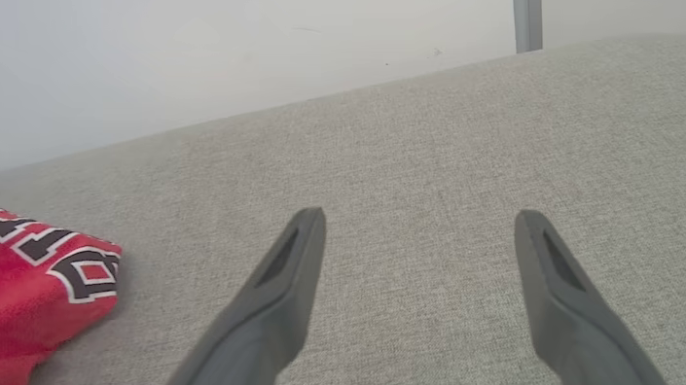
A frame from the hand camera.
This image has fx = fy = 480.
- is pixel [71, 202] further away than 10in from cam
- Yes.
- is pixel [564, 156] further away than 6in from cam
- Yes.
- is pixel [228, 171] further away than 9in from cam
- Yes.
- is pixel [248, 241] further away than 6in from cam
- Yes.
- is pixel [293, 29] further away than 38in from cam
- No.
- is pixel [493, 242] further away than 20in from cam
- No.
